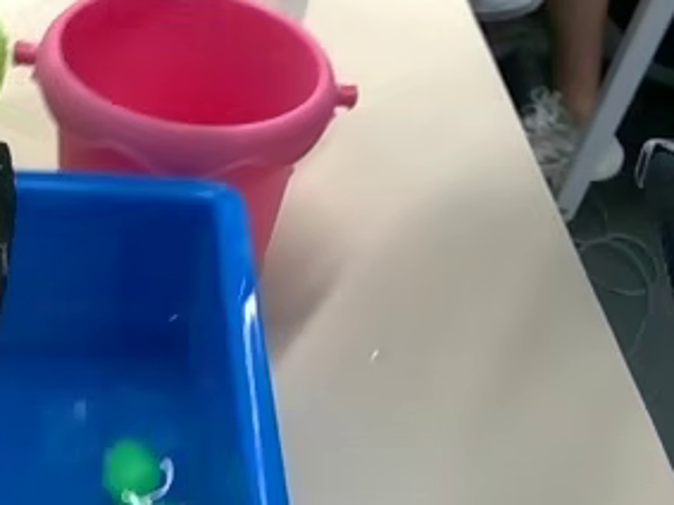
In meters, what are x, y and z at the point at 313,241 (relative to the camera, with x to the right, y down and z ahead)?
(-0.011, -0.005, 0.413)

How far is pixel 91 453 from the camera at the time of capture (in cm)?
28.9

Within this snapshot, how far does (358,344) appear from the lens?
372 mm

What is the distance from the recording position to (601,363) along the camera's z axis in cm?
39.6

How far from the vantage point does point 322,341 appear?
36.8 centimetres

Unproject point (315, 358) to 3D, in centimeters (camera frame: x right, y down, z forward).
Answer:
(-0.9, 4.1, 36.0)

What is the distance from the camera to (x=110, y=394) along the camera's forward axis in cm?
30.8

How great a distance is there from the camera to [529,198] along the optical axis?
47.5 cm

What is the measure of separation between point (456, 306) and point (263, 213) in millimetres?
103

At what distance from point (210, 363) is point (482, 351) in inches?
5.69

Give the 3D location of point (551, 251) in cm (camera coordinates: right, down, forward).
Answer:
(10.0, -0.1, 44.7)

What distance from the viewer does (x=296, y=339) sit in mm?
366

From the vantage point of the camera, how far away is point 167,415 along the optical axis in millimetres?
307

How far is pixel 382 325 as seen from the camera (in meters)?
0.384
